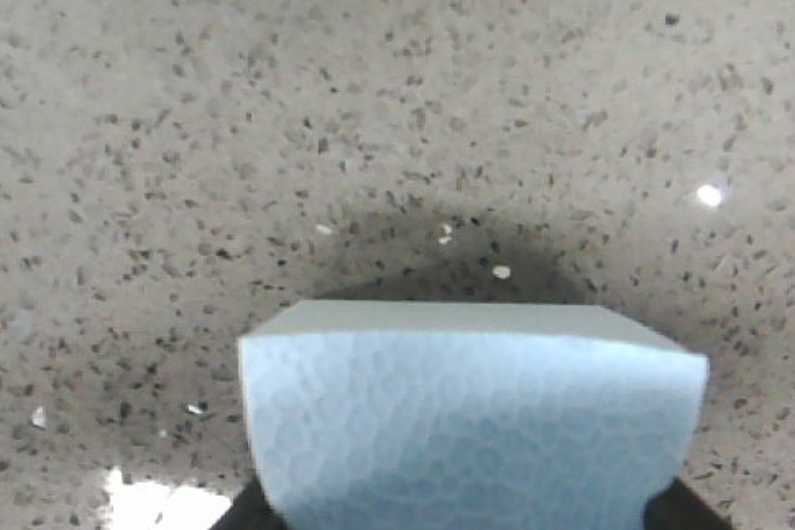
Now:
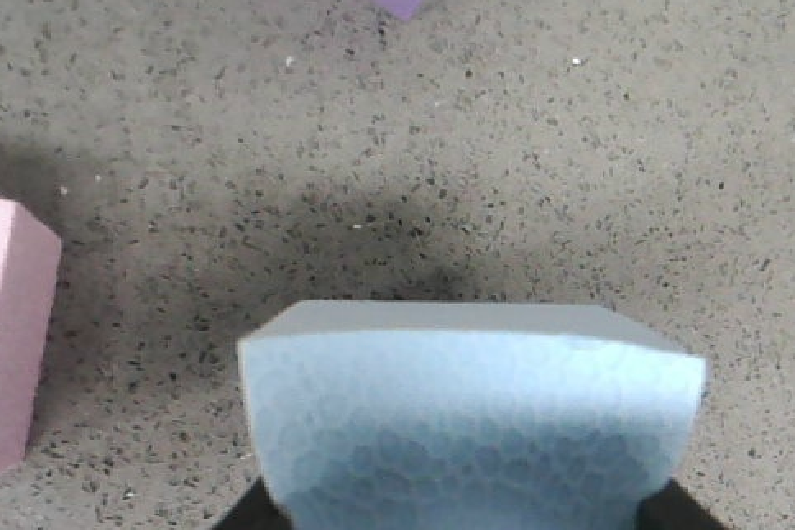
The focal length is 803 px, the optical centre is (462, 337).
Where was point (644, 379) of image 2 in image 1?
moved
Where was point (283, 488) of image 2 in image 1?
moved
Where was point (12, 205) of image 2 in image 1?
out of view
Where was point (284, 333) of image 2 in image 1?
moved
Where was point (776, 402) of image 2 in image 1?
out of view
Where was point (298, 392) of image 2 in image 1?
moved
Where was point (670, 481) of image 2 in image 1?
on the gripper
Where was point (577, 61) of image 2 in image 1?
out of view
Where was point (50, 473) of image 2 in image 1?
out of view
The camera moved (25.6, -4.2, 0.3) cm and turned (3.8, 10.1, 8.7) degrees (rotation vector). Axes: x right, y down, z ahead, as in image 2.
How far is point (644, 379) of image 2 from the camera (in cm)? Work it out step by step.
Match in image 1: it moved, so can't triangulate
Depth by eye ~ 10.5 cm
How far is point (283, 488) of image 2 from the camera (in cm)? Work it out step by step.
Match in image 1: it moved, so can't triangulate
Depth by eye ~ 10.2 cm
